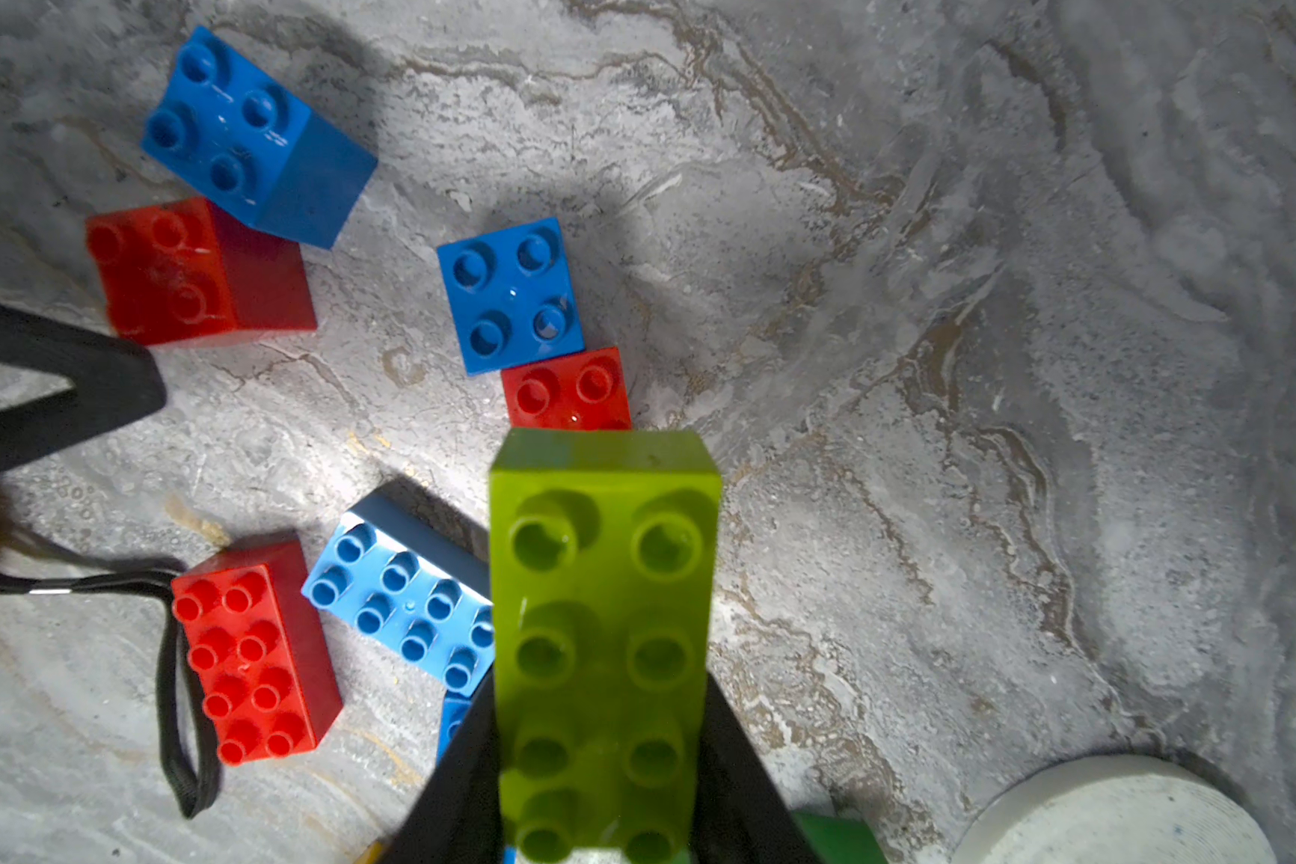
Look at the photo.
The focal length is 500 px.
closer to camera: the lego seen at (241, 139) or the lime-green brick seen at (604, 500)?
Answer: the lime-green brick
